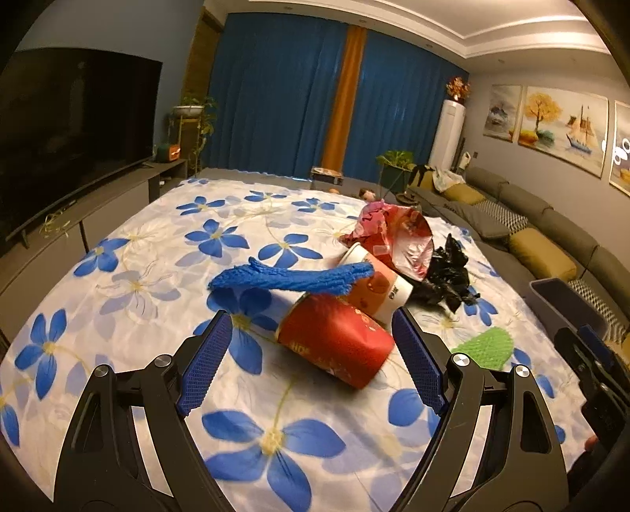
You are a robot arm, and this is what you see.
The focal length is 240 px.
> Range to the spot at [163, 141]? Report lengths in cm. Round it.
approx. 180 centimeters
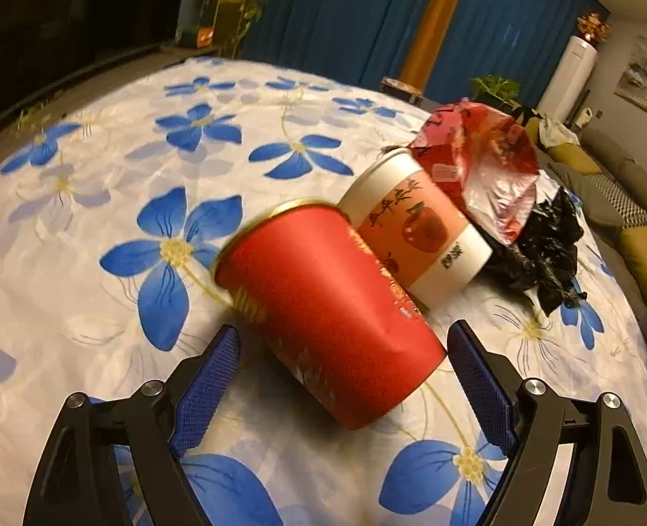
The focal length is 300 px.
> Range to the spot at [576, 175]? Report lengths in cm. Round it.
approx. 142 centimeters
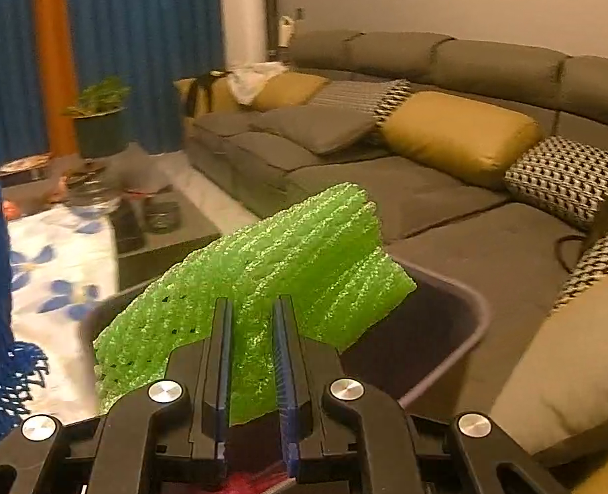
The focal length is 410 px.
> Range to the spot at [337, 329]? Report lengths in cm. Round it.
approx. 13 centimeters
